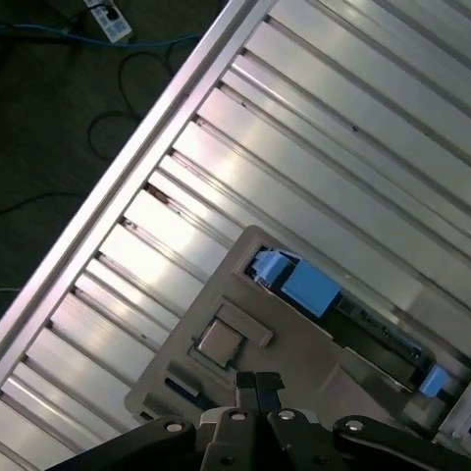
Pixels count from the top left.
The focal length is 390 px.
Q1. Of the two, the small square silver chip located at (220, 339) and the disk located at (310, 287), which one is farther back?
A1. the small square silver chip

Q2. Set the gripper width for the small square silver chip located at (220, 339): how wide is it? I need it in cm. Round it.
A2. approx. 3 centimetres

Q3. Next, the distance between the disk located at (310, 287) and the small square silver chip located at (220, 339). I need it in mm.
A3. approx. 163 millimetres

